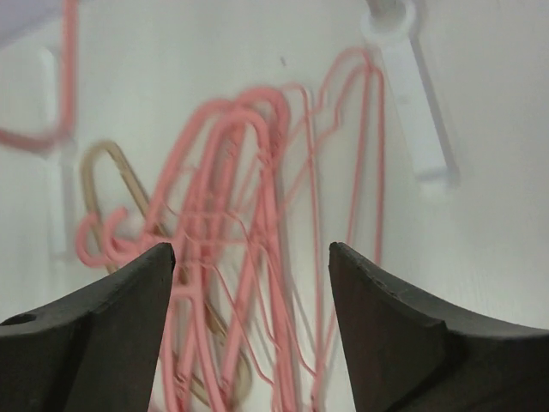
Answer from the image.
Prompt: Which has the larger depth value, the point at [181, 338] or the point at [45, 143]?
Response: The point at [45, 143].

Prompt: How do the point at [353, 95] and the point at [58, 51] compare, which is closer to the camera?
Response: The point at [353, 95].

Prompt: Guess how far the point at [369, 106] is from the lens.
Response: 40.5 cm.

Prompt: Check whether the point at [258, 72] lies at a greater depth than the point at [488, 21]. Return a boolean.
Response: True

